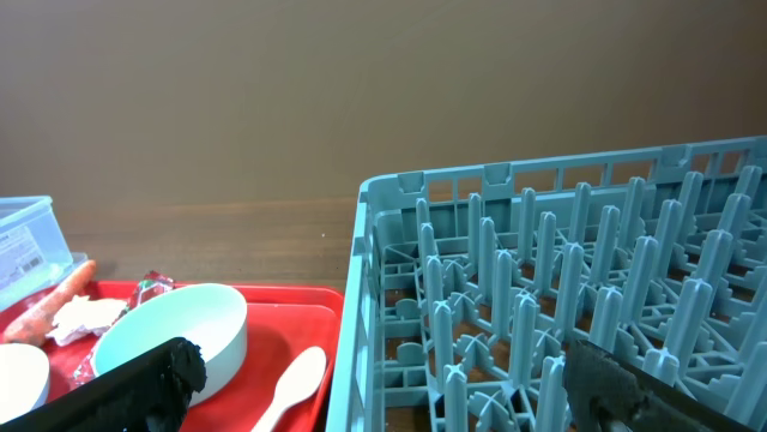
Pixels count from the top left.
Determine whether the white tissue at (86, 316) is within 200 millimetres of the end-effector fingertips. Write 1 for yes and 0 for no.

0

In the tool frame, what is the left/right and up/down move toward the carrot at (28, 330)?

342 millimetres left / 186 millimetres down

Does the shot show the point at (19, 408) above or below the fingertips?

below

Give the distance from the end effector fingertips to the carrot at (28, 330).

447 millimetres

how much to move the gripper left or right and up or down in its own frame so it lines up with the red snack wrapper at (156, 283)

248 millimetres left / 175 millimetres down

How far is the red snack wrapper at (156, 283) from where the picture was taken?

425 millimetres

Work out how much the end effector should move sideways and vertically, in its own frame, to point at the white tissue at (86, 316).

293 millimetres left / 180 millimetres down

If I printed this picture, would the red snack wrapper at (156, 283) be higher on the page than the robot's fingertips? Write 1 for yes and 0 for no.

1

